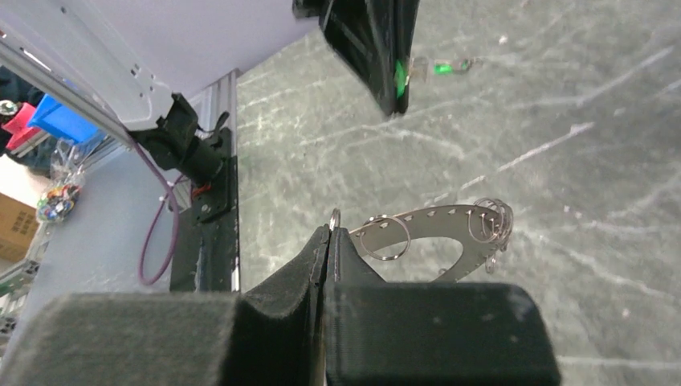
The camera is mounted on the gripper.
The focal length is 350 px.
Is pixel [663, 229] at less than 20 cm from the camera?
nope
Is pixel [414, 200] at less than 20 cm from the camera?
nope
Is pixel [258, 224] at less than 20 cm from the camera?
nope
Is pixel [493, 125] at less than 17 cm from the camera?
nope
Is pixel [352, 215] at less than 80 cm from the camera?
yep
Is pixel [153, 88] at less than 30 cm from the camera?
nope
